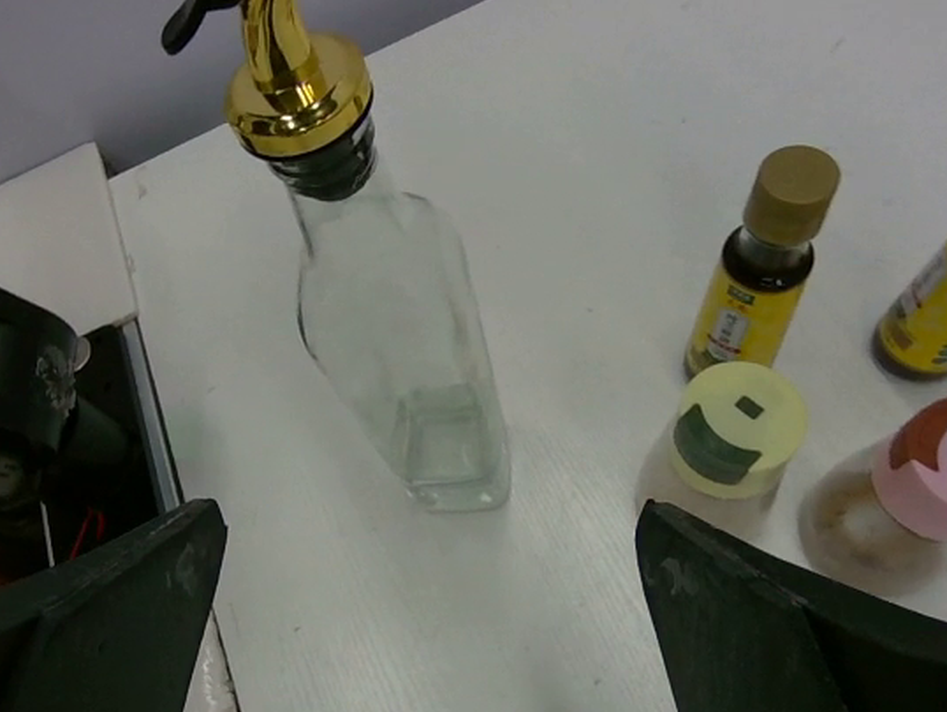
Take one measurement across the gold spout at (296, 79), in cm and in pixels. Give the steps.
Physical span ≈ 3.0 cm
Opposite edges: (238, 70), (370, 92)
Span in the image = √((370 - 238)² + (92 - 70)²) = 134 px
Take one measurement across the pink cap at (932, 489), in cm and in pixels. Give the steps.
Physical span ≈ 4.9 cm
Opposite edges: (932, 404), (932, 538)
Span in the image = 538 - 404 = 134 px
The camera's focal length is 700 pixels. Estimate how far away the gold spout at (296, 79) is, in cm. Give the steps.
Distance = focal length · physical span / span in the image = 700 · 3.0 / 134 = 15.7 cm
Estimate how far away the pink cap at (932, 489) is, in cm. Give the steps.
Distance = focal length · physical span / span in the image = 700 · 4.9 / 134 = 25.6 cm
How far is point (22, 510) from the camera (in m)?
0.429
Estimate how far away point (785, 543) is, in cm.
33.6
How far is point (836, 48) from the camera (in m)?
0.454
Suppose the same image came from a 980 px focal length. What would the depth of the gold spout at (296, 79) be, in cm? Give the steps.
Distance = focal length · physical span / span in the image = 980 · 3.0 / 134 = 21.9 cm
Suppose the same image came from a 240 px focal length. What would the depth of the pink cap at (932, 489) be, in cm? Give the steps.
Distance = focal length · physical span / span in the image = 240 · 4.9 / 134 = 8.8 cm
